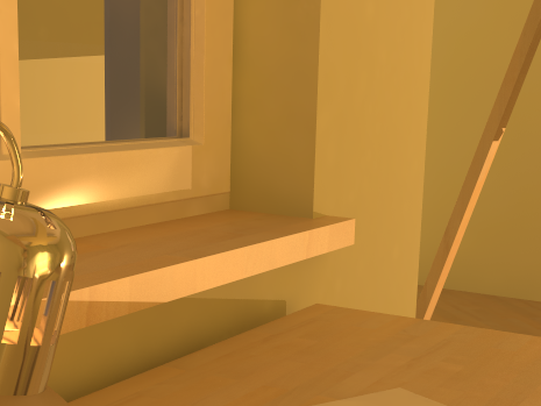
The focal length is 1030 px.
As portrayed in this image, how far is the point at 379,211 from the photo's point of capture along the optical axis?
179 cm

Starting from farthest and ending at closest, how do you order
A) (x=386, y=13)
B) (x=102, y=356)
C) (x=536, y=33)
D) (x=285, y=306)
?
(x=536, y=33) → (x=386, y=13) → (x=285, y=306) → (x=102, y=356)

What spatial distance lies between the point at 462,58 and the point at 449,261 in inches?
63.7

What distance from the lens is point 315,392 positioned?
1102mm

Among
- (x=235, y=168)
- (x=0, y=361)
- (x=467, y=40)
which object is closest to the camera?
(x=0, y=361)

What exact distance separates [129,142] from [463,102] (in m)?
3.81

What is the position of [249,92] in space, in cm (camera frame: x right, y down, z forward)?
(-3, -17, 160)

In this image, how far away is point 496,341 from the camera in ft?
4.38

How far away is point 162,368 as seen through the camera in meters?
1.18

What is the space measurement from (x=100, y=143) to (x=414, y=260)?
0.81 metres

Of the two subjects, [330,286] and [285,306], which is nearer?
[285,306]

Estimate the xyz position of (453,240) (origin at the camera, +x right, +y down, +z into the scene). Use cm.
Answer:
(65, 13, 364)

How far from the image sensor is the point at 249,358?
1.23m

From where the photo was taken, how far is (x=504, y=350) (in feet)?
4.23

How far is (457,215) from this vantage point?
3.62 m

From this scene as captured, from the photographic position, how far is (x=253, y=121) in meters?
1.61

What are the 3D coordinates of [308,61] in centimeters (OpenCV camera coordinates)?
(6, -21, 155)

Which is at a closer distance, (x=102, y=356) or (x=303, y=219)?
(x=102, y=356)

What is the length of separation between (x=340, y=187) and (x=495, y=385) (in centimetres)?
57

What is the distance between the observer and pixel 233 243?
52.2 inches

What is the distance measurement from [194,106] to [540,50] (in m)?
3.61

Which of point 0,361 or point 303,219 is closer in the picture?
point 0,361

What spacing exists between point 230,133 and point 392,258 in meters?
0.45
